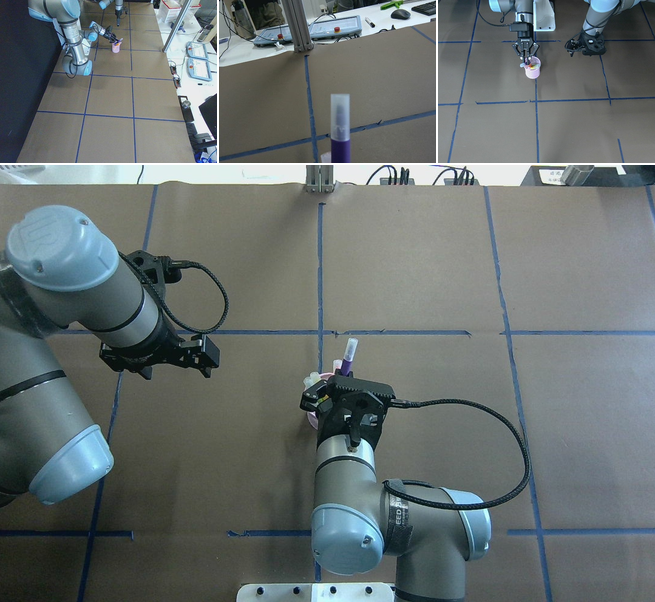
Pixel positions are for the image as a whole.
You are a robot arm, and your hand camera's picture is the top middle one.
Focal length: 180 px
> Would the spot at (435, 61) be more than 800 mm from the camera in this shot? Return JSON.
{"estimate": false}
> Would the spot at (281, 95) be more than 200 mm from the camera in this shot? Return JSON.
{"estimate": true}
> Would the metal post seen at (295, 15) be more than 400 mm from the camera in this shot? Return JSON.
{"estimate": true}
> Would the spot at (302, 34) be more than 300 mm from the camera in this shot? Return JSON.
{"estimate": true}
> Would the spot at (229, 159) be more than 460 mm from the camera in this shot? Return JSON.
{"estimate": false}
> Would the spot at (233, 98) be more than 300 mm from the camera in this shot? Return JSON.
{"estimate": true}
